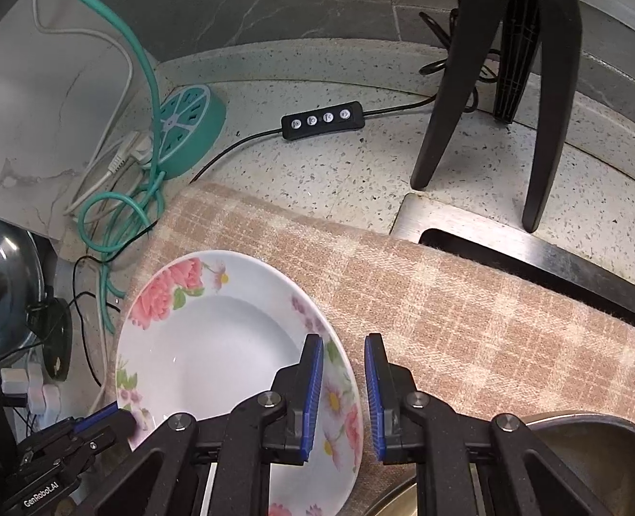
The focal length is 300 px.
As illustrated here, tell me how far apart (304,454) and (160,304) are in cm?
15.2

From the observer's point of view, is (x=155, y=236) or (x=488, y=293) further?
(x=155, y=236)

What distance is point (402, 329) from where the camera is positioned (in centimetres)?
14.8

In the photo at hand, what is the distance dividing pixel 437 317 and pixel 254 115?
255 millimetres

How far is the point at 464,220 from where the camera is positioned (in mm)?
179

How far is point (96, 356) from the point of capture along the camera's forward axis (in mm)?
278

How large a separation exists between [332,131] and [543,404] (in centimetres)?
24.8

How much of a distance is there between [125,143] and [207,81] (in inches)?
5.79

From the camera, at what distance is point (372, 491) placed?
12.6 cm

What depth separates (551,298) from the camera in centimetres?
12.3

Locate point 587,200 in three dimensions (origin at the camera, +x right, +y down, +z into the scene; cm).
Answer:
(20.0, -4.6, 14.9)

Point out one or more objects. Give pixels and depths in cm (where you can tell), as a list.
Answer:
- inline switch (322, 118): 22.4 cm
- black tripod (508, 77): 12.4 cm
- steel bowl (580, 469)
- plate (208, 355): 17.7 cm

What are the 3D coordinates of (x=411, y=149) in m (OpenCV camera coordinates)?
(0.070, -0.083, 0.206)

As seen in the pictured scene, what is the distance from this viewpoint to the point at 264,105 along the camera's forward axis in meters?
0.274

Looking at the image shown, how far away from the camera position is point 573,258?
145 mm

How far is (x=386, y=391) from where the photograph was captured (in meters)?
0.083

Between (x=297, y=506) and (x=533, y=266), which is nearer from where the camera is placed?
(x=297, y=506)

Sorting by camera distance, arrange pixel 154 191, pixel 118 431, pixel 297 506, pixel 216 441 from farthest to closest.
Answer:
pixel 154 191, pixel 118 431, pixel 297 506, pixel 216 441
